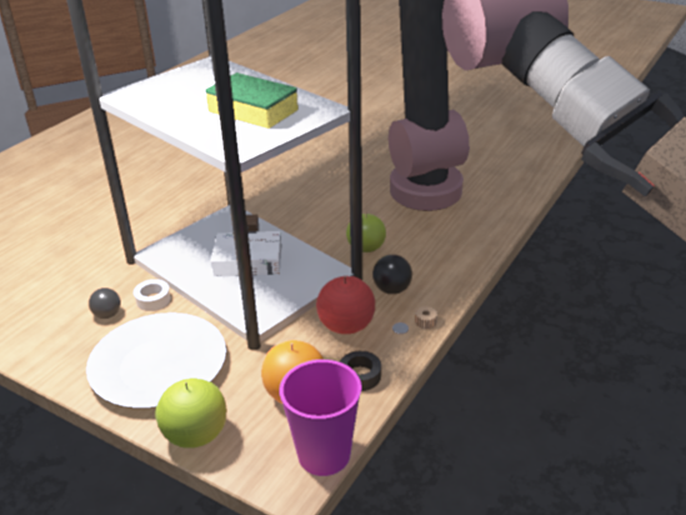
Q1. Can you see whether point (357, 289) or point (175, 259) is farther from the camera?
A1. Point (175, 259).

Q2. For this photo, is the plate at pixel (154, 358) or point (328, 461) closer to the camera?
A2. Point (328, 461).

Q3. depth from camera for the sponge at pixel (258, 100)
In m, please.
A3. 0.92 metres.

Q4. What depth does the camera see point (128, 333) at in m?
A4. 1.01 metres.

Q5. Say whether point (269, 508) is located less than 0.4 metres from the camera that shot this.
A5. No.

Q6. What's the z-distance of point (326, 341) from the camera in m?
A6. 1.01 metres.

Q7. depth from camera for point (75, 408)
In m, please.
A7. 0.93 metres.

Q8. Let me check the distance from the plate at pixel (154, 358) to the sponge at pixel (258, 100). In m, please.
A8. 0.35 metres.

